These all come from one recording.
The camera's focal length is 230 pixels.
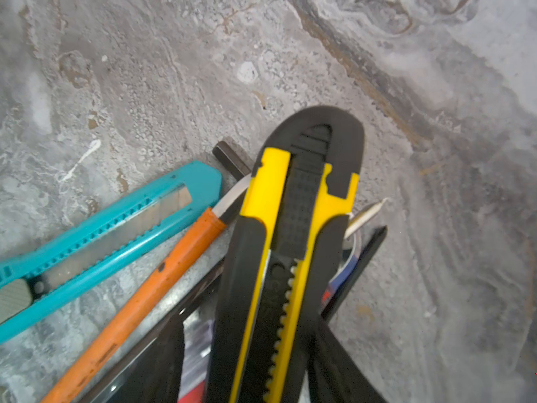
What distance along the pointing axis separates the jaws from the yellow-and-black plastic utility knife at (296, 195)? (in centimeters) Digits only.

0.7

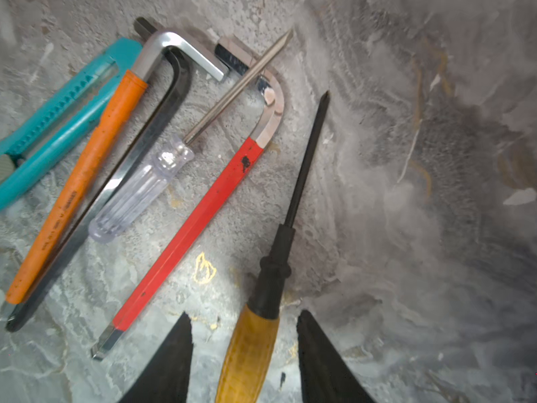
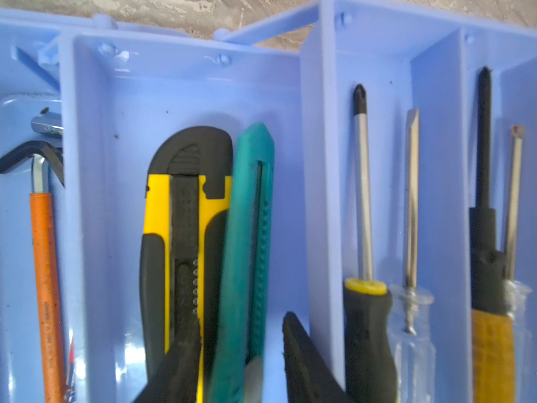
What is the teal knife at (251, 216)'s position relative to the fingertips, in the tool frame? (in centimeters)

right by 0.6, up by 3.6 and forward by 2.3

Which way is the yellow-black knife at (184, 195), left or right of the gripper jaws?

left

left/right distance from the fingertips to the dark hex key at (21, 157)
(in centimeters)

left by 14.7

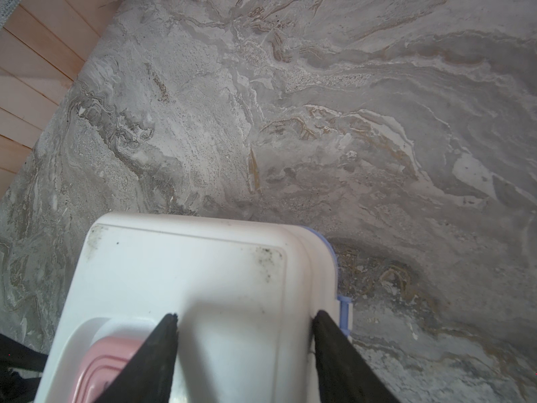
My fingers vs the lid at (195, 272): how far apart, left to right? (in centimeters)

left by 1.9

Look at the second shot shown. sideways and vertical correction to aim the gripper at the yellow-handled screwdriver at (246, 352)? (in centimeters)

right by 0.5 and down by 2.4

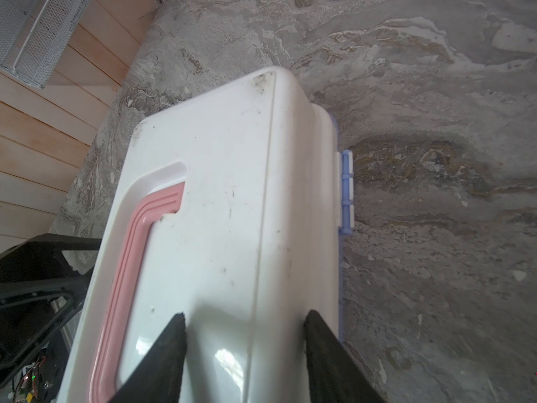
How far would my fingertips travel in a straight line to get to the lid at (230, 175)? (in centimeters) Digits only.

6.2

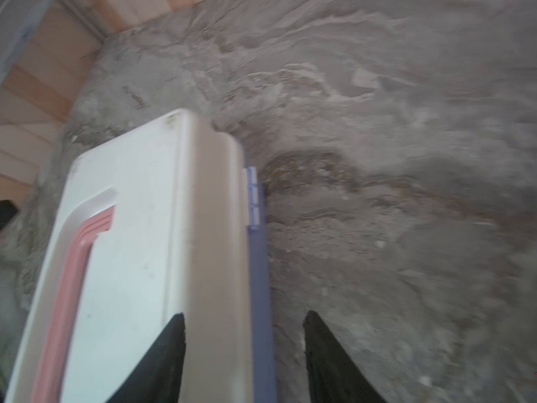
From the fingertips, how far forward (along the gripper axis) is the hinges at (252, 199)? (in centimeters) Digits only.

9.2

